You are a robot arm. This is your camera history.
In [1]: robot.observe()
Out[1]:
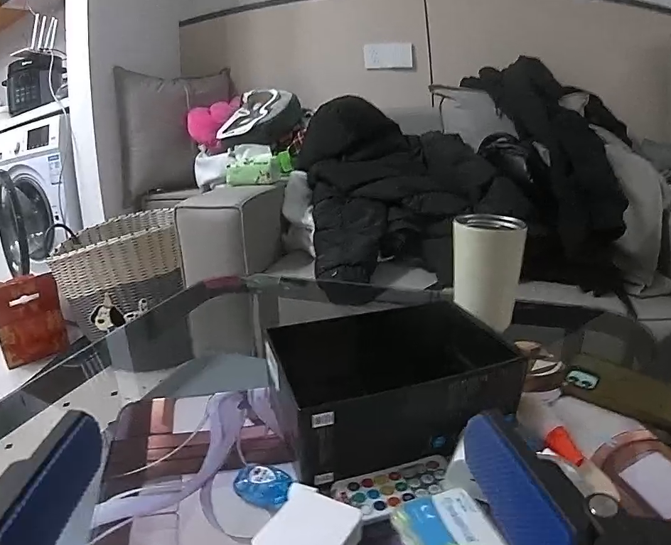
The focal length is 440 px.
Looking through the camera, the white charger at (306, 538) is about twenty centimetres away.
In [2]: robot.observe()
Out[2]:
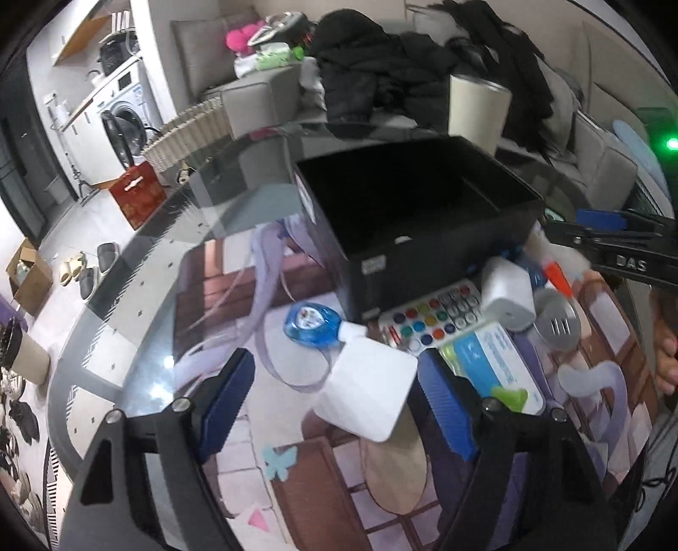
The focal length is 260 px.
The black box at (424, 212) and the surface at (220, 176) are thirty-three centimetres apart.
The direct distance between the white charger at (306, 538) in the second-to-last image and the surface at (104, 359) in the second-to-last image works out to thirty-seven centimetres.
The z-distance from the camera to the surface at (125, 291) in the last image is twenty-three centimetres.
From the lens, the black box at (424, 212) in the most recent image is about twenty-five centimetres away.
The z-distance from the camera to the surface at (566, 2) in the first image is one hundred fifteen centimetres.
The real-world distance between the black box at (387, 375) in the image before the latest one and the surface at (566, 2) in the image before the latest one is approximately one hundred fifty centimetres.
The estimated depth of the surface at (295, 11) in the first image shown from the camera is one hundred forty-five centimetres.
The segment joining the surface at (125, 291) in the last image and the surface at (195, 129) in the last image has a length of eighty-four centimetres.
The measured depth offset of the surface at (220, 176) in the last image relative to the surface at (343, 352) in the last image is twenty-three centimetres.
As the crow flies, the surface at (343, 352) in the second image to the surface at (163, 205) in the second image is thirty-seven centimetres.
